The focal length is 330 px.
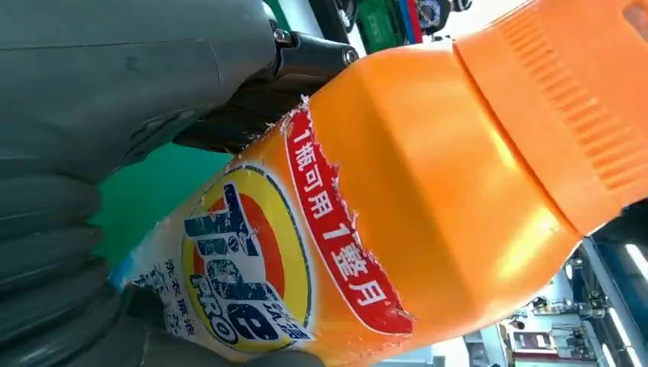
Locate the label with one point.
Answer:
(251, 260)

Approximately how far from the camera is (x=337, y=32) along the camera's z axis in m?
0.663

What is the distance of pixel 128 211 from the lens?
0.948 ft
